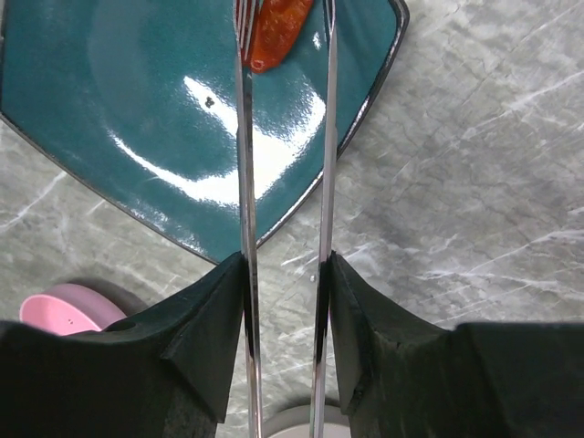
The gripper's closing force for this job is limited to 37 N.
Work out how far the teal square plate seen at column 128, row 110 is from the camera's viewpoint. Round it. It's 20 cm away.
How far away does the spot at pixel column 164, row 258 sit from the point where this was shot? Round it. 26 cm, roughly.
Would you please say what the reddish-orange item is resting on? The reddish-orange item is on the teal plate.
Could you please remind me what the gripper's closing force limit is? It is 37 N.
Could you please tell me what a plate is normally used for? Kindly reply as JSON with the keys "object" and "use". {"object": "plate", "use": "holding or serving food"}
How far does the camera sit from the spot at pixel column 119, row 36? Round it. About 19 cm from the camera.
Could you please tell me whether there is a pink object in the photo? Yes, there is.
